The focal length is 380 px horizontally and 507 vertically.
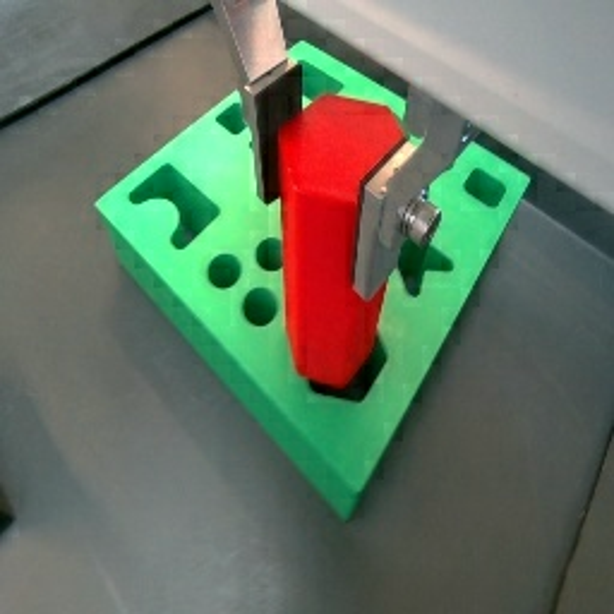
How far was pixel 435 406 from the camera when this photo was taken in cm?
25.2

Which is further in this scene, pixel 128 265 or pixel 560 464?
pixel 128 265

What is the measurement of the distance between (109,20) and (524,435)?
1.661ft

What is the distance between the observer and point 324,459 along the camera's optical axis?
187 mm

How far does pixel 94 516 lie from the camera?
8.54 inches

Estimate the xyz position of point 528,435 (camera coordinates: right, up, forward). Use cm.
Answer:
(15.1, -6.4, 24.5)

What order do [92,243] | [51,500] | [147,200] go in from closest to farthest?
[51,500] < [147,200] < [92,243]

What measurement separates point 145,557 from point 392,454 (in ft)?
0.500

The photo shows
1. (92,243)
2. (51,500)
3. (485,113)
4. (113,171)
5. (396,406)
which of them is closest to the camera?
(485,113)

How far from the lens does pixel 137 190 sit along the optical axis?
27.1cm

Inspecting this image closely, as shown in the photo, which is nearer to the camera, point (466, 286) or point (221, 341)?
point (221, 341)

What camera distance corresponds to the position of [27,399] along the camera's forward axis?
247 mm

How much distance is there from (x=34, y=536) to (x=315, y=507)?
0.161 metres

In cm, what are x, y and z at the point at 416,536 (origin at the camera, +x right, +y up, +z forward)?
(6.7, -10.0, 21.6)

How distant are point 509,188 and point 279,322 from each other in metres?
0.191

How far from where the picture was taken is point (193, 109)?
392 mm

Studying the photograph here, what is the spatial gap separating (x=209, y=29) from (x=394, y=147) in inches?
16.65

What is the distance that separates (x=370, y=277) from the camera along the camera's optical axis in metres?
0.131

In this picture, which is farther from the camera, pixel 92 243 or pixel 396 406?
pixel 92 243

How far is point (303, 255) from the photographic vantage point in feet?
0.460

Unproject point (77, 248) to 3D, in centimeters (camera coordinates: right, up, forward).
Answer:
(-18.3, 3.6, 30.6)

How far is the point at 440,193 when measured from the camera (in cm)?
27.2

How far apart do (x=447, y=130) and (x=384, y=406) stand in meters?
0.130
